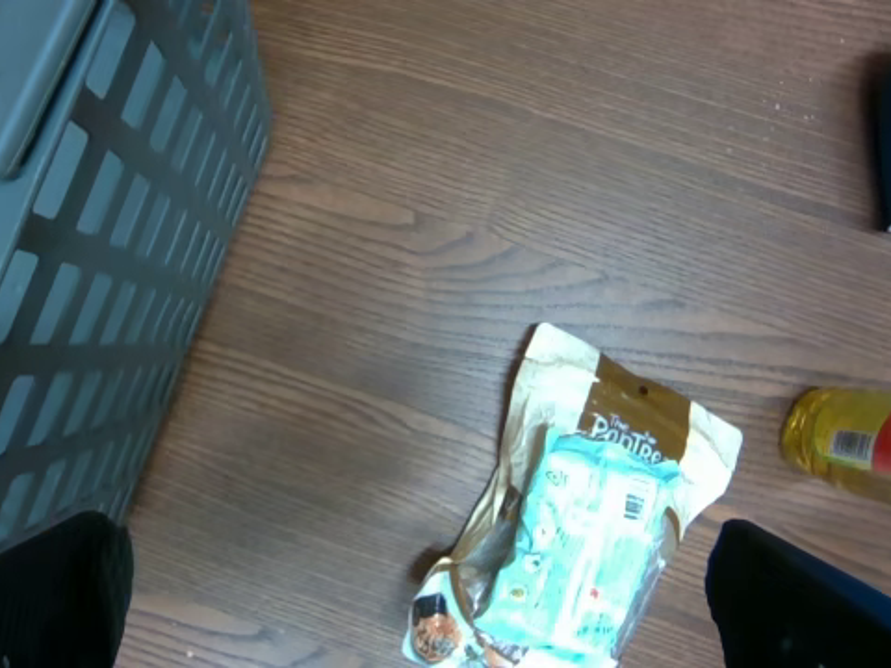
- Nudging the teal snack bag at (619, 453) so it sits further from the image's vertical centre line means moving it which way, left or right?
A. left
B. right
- B.
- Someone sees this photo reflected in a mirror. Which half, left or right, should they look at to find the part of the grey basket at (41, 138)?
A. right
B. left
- A.
